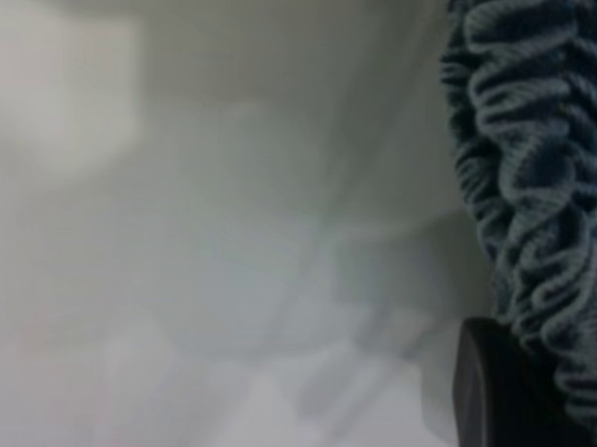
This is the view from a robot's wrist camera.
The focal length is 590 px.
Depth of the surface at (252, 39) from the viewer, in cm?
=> Looks like 14.8 cm.
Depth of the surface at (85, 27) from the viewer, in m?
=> It's 0.140 m away.
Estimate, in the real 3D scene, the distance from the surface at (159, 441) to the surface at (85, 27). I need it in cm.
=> Around 12.0 cm, point to point.
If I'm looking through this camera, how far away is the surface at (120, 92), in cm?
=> 14.6 cm from the camera.
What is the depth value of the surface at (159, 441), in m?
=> Looks like 0.182 m.
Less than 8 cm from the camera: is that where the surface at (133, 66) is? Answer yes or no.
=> No.
